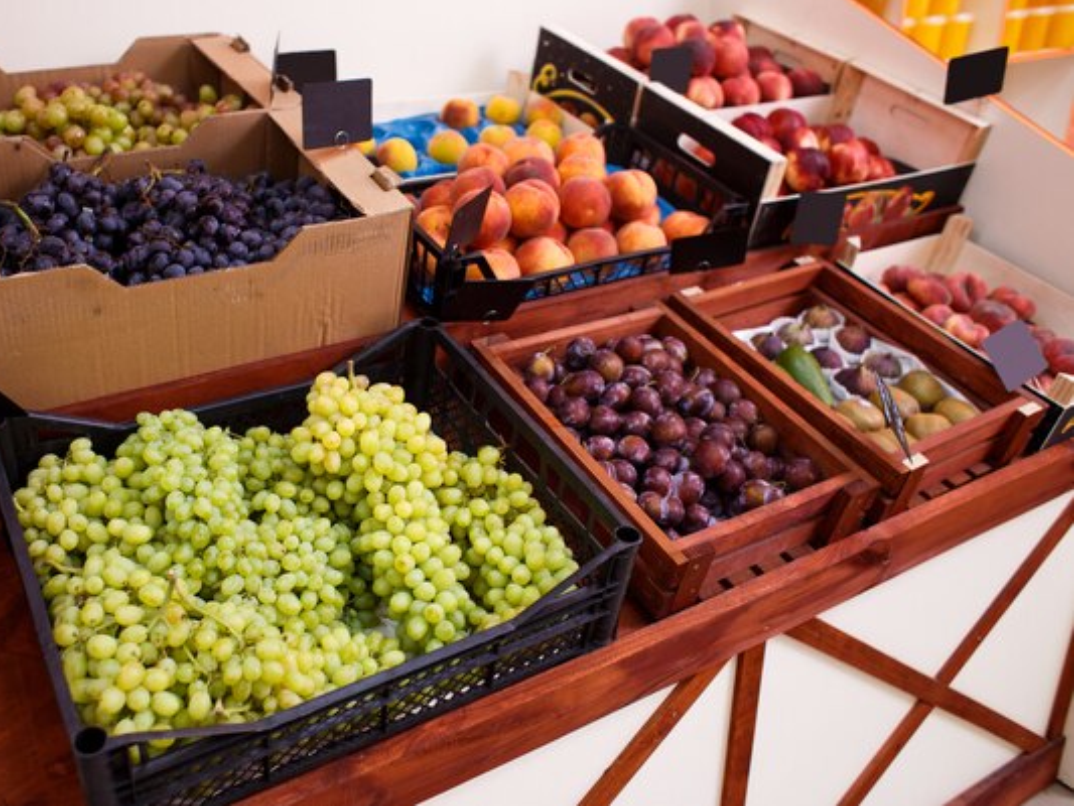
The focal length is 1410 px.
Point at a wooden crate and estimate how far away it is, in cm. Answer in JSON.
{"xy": [728, 536], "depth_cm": 136.2}
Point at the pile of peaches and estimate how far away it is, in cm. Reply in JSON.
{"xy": [551, 206], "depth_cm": 169.3}
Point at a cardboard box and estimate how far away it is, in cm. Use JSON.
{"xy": [158, 315], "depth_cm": 137.0}
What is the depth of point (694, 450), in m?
1.481
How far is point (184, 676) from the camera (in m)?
1.142
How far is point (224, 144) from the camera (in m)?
1.622
